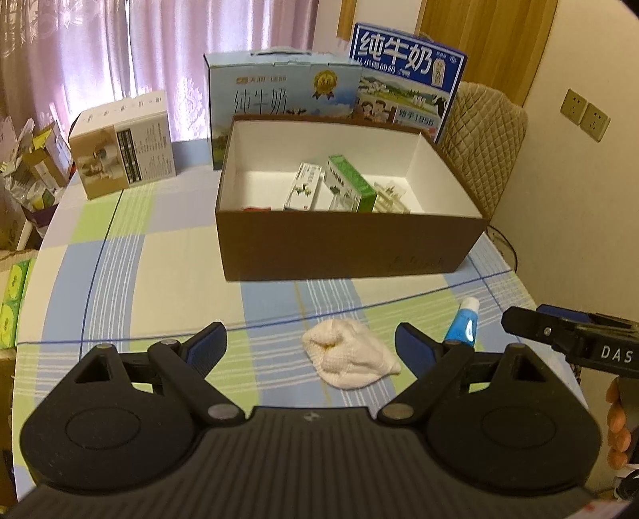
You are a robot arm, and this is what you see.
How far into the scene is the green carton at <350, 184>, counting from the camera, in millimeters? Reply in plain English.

It's roughly 450 millimetres from the lens.

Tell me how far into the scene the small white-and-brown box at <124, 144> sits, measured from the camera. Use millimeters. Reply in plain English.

About 398 millimetres.

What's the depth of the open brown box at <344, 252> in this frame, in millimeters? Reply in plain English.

353 millimetres or so.

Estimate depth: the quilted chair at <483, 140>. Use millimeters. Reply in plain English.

It's about 727 millimetres away.

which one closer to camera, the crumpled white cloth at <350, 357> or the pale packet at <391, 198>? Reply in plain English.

The crumpled white cloth.

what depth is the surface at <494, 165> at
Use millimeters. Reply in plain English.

It's roughly 803 millimetres from the lens.

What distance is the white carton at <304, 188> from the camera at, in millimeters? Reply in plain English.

Somewhere near 470 millimetres.

